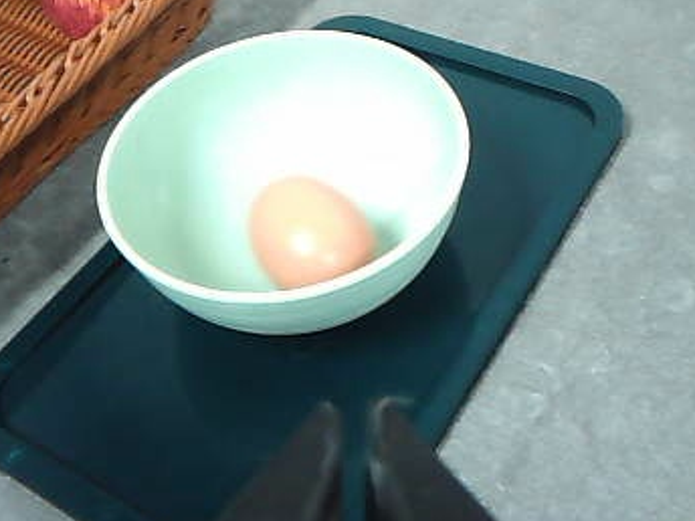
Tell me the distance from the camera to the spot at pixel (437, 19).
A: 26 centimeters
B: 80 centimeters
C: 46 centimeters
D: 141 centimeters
C: 46 centimeters
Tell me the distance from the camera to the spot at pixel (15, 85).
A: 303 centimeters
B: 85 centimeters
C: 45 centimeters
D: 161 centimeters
C: 45 centimeters
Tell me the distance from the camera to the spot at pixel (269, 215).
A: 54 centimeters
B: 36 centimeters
B: 36 centimeters
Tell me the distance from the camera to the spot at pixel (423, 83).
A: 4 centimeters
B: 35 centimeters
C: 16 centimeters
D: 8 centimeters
B: 35 centimeters
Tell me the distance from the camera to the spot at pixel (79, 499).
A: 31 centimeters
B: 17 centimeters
A: 31 centimeters
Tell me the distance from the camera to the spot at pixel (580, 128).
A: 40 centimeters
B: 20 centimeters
A: 40 centimeters
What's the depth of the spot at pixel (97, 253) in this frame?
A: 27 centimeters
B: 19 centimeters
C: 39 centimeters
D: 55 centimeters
C: 39 centimeters
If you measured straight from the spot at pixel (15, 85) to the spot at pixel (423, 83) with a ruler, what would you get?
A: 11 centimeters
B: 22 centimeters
B: 22 centimeters
